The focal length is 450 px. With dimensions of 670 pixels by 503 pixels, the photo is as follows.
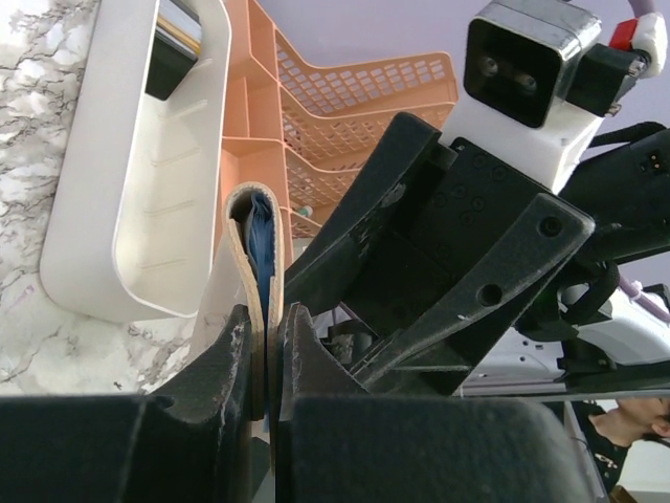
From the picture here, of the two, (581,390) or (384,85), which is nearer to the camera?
(581,390)

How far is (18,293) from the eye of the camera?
28.7 centimetres

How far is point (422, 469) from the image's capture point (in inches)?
1.23

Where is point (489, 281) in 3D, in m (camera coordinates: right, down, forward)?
(0.057, 0.011, 0.175)

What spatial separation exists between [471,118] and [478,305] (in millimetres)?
87

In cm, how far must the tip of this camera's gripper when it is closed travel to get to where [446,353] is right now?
8.6

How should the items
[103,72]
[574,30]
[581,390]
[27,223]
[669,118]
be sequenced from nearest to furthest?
[574,30] → [27,223] → [103,72] → [581,390] → [669,118]

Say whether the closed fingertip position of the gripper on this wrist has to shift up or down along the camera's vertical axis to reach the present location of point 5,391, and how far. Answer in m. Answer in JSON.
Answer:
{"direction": "down", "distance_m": 0.069}

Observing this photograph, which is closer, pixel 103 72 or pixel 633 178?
pixel 633 178

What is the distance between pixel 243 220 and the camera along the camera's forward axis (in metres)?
0.138

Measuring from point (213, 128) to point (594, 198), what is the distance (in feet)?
1.033

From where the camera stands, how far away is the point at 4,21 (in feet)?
1.014

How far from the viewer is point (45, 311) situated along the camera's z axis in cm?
30.5

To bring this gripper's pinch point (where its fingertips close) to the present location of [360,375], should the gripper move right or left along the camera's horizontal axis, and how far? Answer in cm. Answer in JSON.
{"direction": "right", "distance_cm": 2.9}

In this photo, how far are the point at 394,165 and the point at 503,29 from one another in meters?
0.063

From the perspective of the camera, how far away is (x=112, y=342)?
356mm

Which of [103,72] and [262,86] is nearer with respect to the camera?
[103,72]

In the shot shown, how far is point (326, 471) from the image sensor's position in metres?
0.031

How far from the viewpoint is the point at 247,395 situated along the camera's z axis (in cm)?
7.5

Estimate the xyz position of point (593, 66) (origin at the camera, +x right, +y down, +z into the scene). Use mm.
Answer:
(94, -67, 173)

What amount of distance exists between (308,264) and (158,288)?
243mm

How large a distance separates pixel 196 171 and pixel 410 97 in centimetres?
44.0

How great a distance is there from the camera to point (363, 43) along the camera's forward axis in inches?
28.99

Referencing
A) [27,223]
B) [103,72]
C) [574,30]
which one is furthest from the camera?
[103,72]

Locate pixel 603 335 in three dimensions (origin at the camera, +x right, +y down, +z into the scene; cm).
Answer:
(22.5, 7.1, 39.8)

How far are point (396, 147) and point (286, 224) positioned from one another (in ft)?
1.028

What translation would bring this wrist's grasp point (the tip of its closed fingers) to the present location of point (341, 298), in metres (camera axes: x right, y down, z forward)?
(0.023, 0.003, 0.079)
